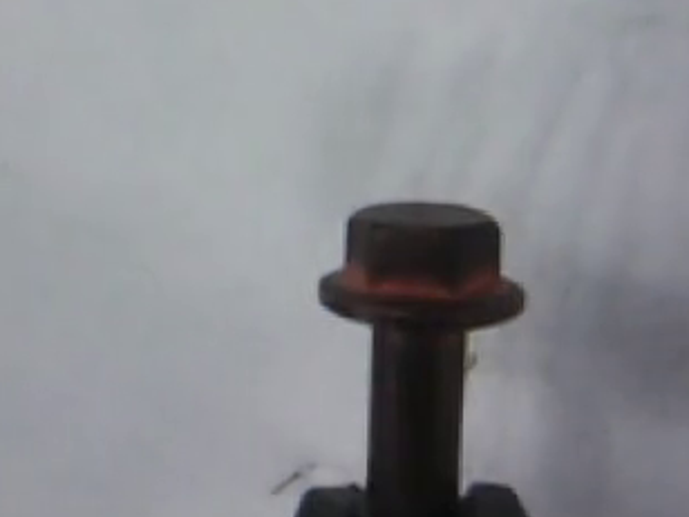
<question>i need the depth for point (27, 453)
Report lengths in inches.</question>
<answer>7.1 in</answer>
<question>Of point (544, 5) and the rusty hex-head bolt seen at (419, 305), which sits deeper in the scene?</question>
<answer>point (544, 5)</answer>
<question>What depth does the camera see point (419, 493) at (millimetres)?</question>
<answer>101 mm</answer>
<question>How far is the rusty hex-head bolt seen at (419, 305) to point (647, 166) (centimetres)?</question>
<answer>6.6 cm</answer>
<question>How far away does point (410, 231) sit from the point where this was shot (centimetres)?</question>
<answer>9.5 cm</answer>
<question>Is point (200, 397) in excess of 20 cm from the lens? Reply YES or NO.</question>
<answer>NO</answer>
